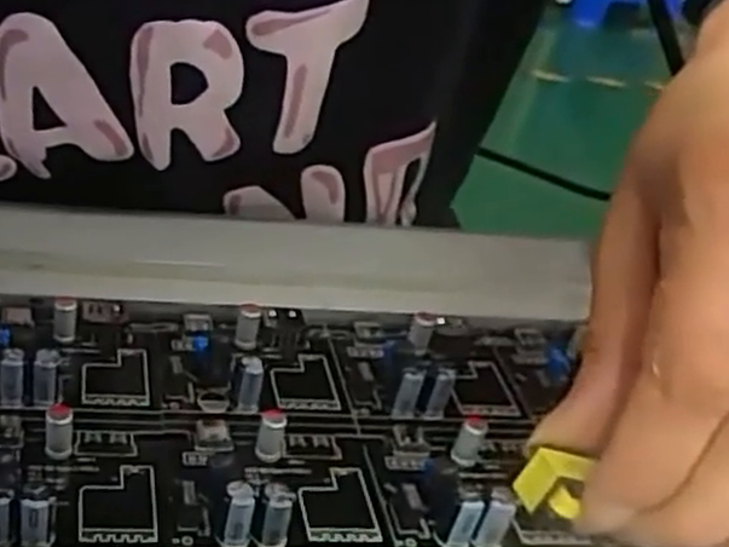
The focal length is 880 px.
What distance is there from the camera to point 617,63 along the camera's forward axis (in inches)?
22.04

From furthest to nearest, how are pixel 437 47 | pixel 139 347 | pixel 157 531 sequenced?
1. pixel 437 47
2. pixel 139 347
3. pixel 157 531

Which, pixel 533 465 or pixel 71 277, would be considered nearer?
pixel 533 465

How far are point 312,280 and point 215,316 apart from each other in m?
0.036

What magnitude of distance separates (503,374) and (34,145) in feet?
0.515

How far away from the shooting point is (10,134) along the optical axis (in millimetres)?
258

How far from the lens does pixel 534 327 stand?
28.8cm

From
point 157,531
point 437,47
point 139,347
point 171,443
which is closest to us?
point 157,531

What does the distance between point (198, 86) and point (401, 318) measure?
9.2 cm

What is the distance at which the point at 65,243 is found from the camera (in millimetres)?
266

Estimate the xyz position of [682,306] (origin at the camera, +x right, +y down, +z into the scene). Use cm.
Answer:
(6.1, 0.8, 19.0)

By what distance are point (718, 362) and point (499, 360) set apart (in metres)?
0.095

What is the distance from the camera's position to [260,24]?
246mm

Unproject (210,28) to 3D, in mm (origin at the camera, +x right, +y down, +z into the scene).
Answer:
(-43, -65, 243)

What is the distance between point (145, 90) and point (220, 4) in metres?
0.031

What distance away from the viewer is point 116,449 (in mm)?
206

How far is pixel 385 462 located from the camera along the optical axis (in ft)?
0.742

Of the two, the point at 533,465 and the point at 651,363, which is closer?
the point at 651,363

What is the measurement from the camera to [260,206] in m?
0.311

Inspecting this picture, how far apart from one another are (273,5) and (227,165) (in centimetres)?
5.5

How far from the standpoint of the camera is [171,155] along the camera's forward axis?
0.266 meters

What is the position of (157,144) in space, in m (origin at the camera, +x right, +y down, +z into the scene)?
(-0.063, -0.039, 0.265)

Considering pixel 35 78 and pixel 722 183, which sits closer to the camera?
pixel 722 183
